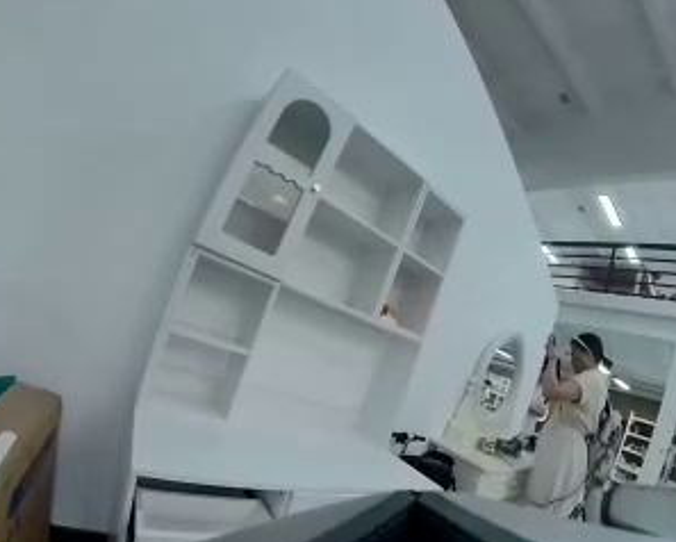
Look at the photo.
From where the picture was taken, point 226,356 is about 1.25 metres away.
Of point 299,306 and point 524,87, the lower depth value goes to point 299,306.
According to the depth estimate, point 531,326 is 2.20 metres from the camera.
